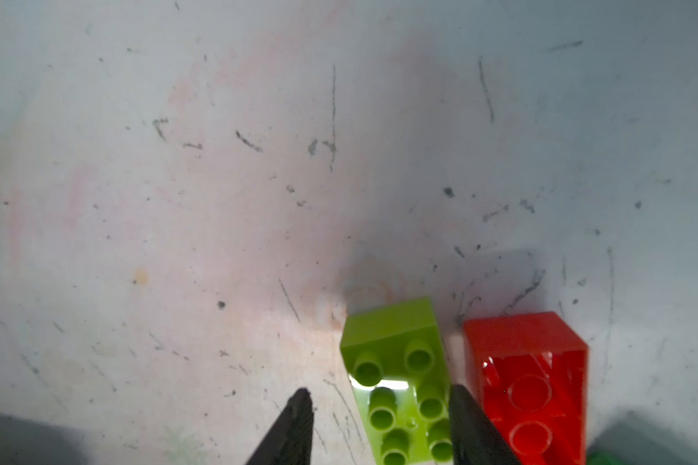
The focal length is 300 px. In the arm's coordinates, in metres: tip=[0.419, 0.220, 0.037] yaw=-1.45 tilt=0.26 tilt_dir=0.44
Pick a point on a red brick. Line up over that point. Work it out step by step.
Red brick: at (530, 368)
Going straight down, the gripper lands at: (374, 399)
Offset right in the image ≈ 0.048 m
Offset up in the image ≈ 0.012 m
Image right, in the arm's axes = (cos(yaw), sin(yaw)) = (cos(-1.45), sin(-1.45)) = (0.121, -0.993)
Image up, in the arm's axes = (-sin(yaw), cos(yaw)) = (0.993, 0.121)
Move = offset right * image right + offset up * image up = 0.048 * (0.121, -0.993) + 0.012 * (0.993, 0.121) = (0.018, -0.046) m
Goal = tip + move = (0.419, 0.220) + (0.018, -0.046) = (0.437, 0.174) m
Distance to move = sqrt(0.018^2 + (-0.046)^2) = 0.049 m
Lined up before moving (within 0.02 m)? 0.049 >= 0.02, so no
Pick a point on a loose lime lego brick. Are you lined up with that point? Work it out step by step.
Loose lime lego brick: at (396, 382)
Going straight down, the gripper lands at: (374, 399)
Offset right in the image ≈ 0.007 m
Offset up in the image ≈ 0.005 m
Image right, in the arm's axes = (cos(yaw), sin(yaw)) = (cos(-1.45), sin(-1.45)) = (0.121, -0.993)
Image up, in the arm's axes = (-sin(yaw), cos(yaw)) = (0.993, 0.121)
Move = offset right * image right + offset up * image up = 0.007 * (0.121, -0.993) + 0.005 * (0.993, 0.121) = (0.006, -0.006) m
Goal = tip + move = (0.419, 0.220) + (0.006, -0.006) = (0.425, 0.214) m
Distance to move = sqrt(0.006^2 + (-0.006)^2) = 0.008 m
Lined up (within 0.02 m)? 0.008 < 0.02, so yes
